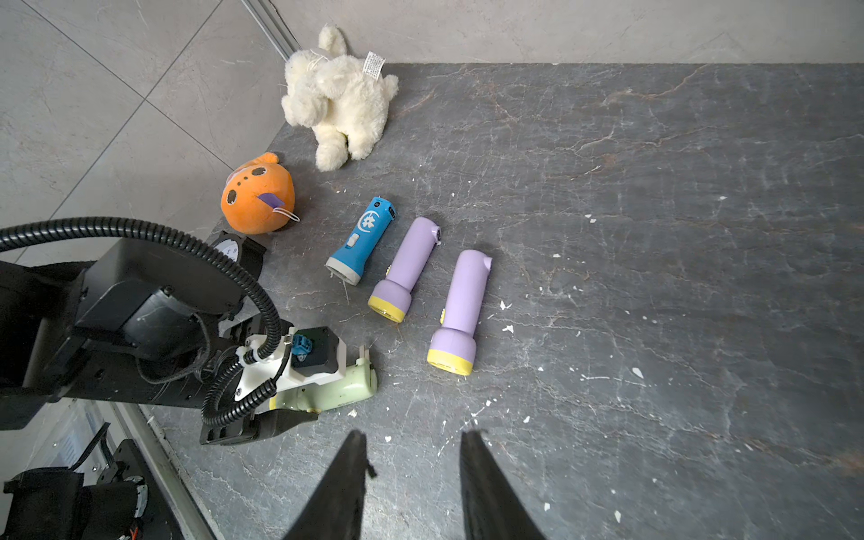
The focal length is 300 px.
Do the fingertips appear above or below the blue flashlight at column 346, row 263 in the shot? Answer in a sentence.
In the shot, the fingertips are below the blue flashlight at column 346, row 263.
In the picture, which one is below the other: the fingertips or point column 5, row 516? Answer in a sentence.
Point column 5, row 516 appears below the fingertips in the picture.
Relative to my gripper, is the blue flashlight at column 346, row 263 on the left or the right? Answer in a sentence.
Aligning the TCP with the blue flashlight at column 346, row 263 requires a shift to the left.
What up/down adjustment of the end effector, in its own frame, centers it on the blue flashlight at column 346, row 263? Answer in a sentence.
The gripper's vertical error to the blue flashlight at column 346, row 263, expressed in its own frame, is 2.9 inches down.
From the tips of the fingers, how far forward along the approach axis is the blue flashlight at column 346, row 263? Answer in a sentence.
Depth-wise, along the approach, the blue flashlight at column 346, row 263 lies in front of the fingers by 11.0 inches.
